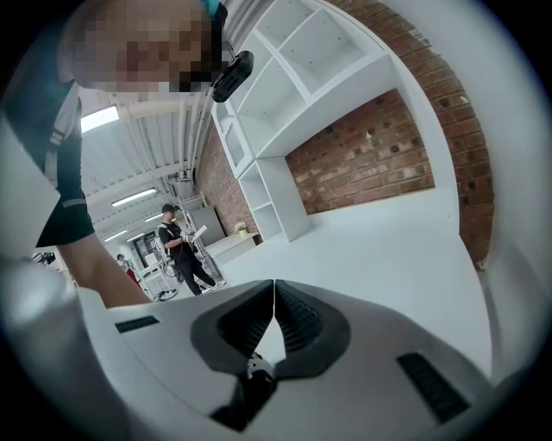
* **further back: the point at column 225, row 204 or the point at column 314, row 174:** the point at column 225, row 204
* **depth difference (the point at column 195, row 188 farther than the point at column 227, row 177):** 1.93 m
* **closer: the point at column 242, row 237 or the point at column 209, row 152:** the point at column 242, row 237
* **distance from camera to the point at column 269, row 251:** 0.70 m
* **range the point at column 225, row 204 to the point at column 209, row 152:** 0.92 m
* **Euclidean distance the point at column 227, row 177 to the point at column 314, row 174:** 1.34 m
